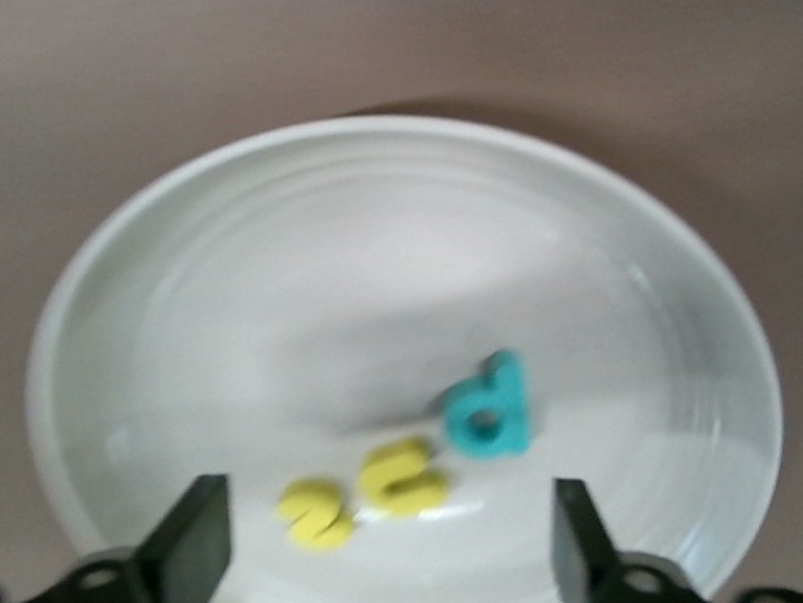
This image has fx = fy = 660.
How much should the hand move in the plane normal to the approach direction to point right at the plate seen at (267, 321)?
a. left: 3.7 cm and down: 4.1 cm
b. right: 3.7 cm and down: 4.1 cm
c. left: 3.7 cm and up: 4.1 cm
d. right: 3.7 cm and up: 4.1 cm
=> c
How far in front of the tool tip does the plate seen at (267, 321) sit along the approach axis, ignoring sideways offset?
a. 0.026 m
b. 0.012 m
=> a
